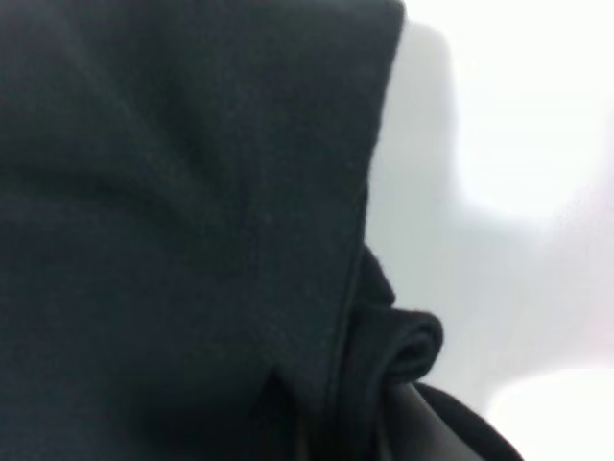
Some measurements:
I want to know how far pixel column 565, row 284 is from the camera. 20.3 cm
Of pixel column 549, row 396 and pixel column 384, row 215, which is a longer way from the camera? Pixel column 549, row 396
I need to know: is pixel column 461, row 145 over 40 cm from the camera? No
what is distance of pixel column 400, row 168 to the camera 17.4 cm
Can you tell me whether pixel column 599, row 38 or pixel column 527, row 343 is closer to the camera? Pixel column 599, row 38
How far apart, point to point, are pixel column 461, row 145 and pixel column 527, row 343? 8.0 cm
